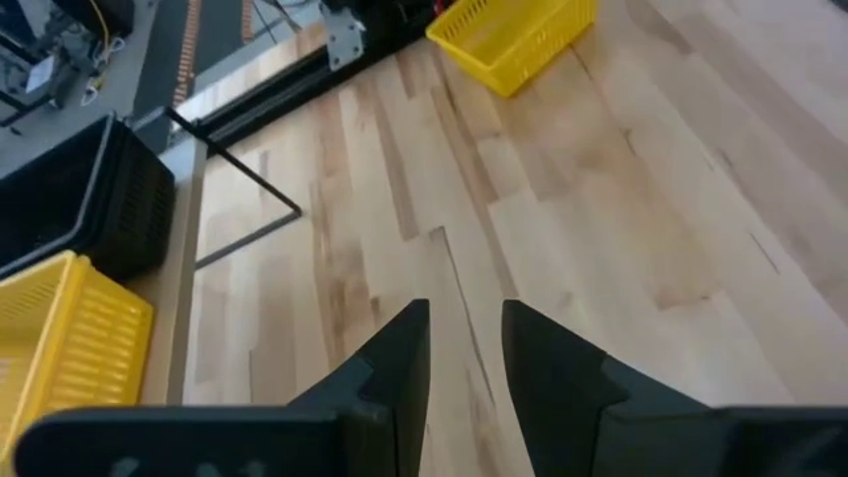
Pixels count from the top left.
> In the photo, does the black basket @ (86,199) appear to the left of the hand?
Yes.
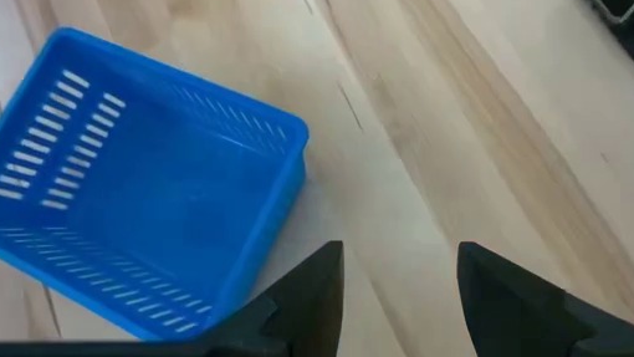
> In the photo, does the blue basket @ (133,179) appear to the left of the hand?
Yes.
